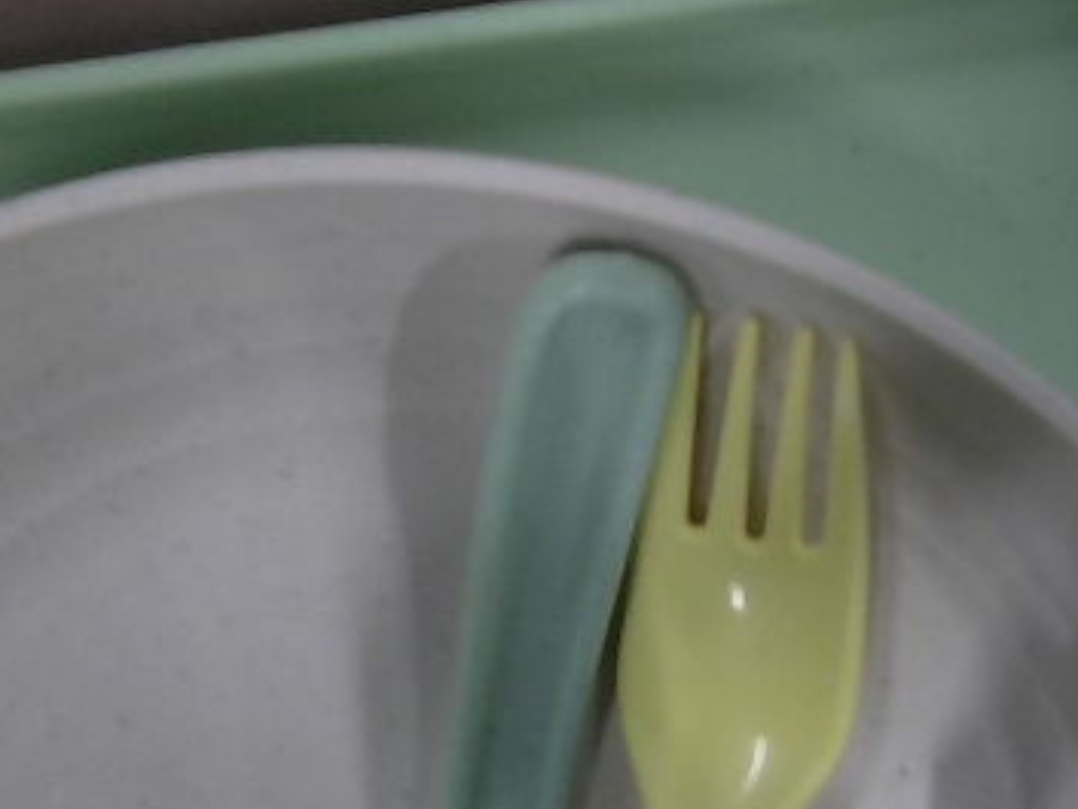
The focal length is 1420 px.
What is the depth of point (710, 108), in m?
0.146
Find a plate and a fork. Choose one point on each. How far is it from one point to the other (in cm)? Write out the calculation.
Plate: at (59, 532), depth ≈ 14.6 cm
Fork: at (743, 605), depth ≈ 14.1 cm
Gap in the image plane ≈ 7.0 cm
Depth gap = 14.6 − 14.1 = 0.5 cm
Straight-line distance = √(gap in the image plane² + depth gap²) = √(7.0² + 0.5²) = 7.0 cm
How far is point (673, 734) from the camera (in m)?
0.142
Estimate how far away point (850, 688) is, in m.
0.143
